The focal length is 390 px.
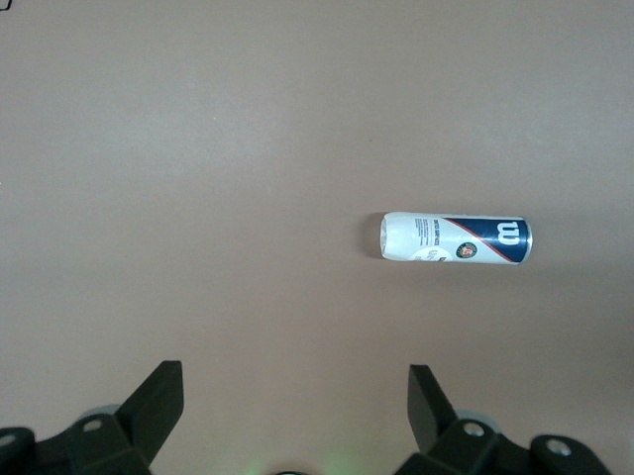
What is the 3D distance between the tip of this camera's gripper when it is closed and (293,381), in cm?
54.5

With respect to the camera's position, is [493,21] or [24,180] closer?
[493,21]

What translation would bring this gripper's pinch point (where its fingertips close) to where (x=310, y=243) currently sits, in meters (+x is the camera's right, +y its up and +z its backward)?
(-0.005, 0.059, -0.466)

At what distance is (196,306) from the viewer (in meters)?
0.652

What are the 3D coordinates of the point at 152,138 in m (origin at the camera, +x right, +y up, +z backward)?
(-0.264, 0.163, -0.601)

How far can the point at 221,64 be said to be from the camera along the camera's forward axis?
58.0cm

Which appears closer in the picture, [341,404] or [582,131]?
[582,131]

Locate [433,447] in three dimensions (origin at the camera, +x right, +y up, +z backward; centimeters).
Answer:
(2.8, -5.2, -9.6)

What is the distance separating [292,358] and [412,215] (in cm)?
32.0

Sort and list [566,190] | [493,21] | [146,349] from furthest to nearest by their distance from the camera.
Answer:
[146,349] > [566,190] > [493,21]

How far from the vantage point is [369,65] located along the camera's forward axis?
22.81 inches

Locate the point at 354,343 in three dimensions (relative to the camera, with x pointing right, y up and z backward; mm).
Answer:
(59, -176, -662)

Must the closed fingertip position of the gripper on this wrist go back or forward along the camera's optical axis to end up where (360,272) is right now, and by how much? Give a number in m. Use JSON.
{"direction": "forward", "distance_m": 0.474}

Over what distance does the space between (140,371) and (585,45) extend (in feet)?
2.937

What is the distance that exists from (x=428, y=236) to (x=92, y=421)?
1.647 ft

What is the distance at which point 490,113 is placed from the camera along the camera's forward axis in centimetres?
59.0

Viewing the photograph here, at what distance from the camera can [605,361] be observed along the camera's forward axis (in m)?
0.663

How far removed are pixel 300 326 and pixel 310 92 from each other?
0.380 metres

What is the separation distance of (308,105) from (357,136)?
0.290 ft

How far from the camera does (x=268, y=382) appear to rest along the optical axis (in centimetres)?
67.7

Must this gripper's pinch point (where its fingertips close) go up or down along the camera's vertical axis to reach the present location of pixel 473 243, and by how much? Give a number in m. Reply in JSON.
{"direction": "up", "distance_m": 0.059}

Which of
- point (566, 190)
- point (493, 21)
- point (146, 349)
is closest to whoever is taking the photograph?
point (493, 21)

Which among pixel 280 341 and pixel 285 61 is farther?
pixel 280 341

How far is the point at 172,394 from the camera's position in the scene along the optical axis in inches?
5.61

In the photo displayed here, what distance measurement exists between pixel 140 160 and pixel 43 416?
0.504 m

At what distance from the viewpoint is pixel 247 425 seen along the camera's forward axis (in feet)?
2.276

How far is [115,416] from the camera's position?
0.115 metres
